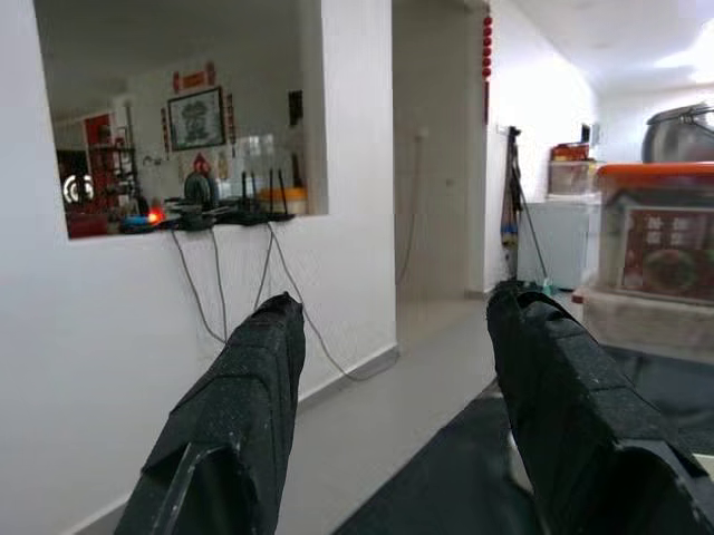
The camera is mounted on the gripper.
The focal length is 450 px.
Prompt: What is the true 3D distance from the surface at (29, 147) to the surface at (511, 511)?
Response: 119.7 centimetres.

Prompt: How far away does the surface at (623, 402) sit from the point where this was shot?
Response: 6.4 centimetres.

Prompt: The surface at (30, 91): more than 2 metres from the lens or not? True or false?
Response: False.

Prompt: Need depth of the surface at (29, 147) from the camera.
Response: 103.8 centimetres.

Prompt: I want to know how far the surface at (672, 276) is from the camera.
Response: 93.7 centimetres.

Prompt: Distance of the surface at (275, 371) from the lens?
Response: 7.6 centimetres.

